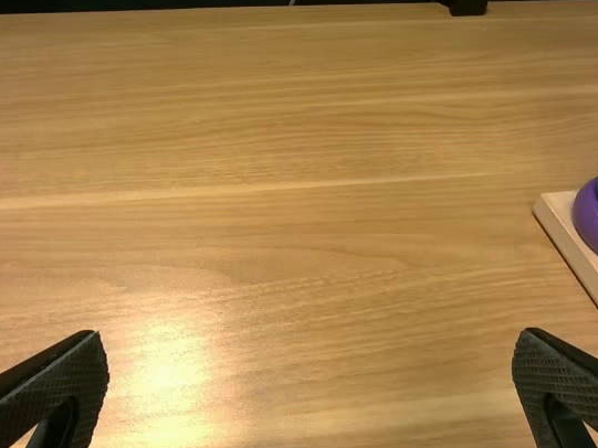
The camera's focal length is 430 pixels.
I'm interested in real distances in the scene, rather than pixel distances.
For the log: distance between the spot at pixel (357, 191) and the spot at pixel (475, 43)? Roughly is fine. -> That's roughly 30 cm.
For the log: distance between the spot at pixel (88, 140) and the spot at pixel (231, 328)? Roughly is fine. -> That's roughly 22 cm.
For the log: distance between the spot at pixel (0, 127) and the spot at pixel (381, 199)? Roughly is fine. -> That's roughly 32 cm.
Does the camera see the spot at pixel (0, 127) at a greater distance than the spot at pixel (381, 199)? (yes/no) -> Yes
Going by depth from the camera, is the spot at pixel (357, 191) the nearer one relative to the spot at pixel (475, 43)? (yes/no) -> Yes
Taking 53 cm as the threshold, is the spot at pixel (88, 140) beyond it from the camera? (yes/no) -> No
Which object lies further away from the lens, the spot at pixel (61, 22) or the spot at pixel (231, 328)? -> Looks like the spot at pixel (61, 22).
